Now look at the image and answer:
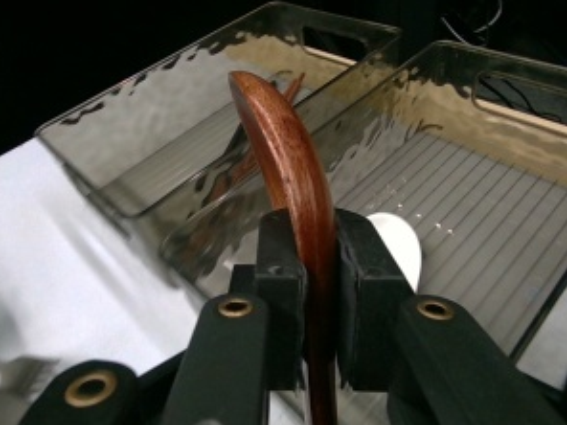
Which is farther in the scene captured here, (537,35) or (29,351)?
(537,35)

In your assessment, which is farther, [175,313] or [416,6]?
[416,6]

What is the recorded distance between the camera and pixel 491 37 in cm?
142.1

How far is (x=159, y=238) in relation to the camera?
0.806 feet

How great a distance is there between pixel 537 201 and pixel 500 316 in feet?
0.324

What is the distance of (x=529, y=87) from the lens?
0.290 metres

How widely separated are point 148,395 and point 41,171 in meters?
0.415

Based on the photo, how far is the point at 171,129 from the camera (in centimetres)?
39.6

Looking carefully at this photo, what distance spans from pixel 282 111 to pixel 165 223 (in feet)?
0.551

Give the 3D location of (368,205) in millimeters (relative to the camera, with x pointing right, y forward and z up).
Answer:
(63, 310, 5)

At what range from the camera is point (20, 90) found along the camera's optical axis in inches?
22.99

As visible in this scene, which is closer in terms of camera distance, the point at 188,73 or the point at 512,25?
the point at 188,73

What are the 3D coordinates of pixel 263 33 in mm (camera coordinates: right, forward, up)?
(-21, 427, 185)

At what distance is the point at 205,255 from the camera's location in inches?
9.47

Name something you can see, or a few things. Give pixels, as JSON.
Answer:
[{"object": "white spoon", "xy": [395, 244]}]

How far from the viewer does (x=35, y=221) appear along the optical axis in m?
0.355

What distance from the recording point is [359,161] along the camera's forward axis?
31.4 cm
